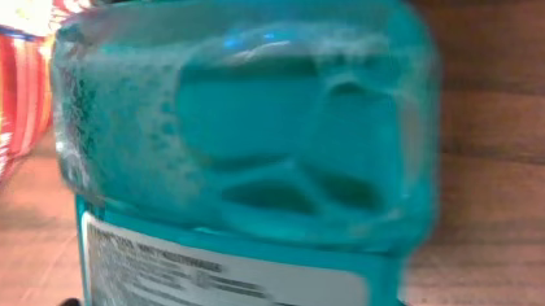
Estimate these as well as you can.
| the spot at pixel (532, 227) observed depth (cm) | 10 |
| the spot at pixel (536, 127) observed depth (cm) | 10 |
| the spot at pixel (498, 105) observed depth (cm) | 10 |
| the spot at pixel (505, 129) observed depth (cm) | 10 |
| the spot at pixel (210, 254) observed depth (cm) | 7 |
